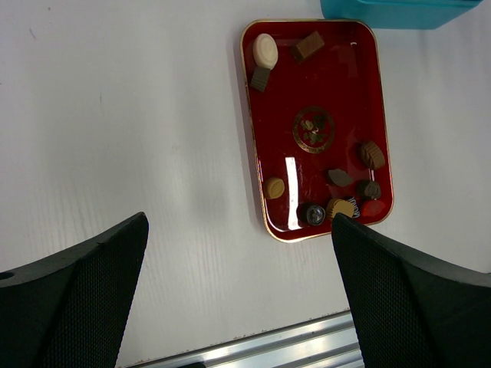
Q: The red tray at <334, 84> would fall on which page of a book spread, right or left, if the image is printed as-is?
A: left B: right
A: B: right
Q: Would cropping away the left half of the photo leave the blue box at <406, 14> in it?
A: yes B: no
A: A: yes
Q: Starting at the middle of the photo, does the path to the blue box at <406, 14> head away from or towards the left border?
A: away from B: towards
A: A: away from
